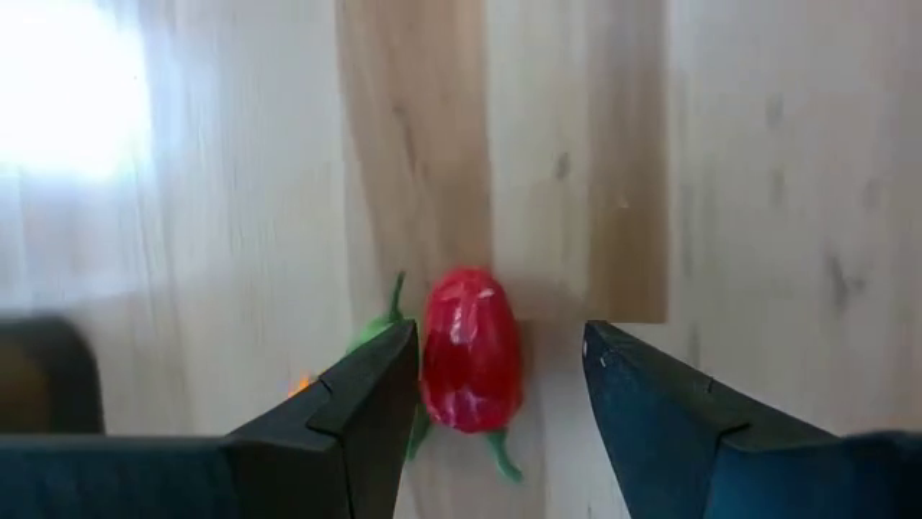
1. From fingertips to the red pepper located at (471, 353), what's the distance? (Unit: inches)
approx. 0.3 in
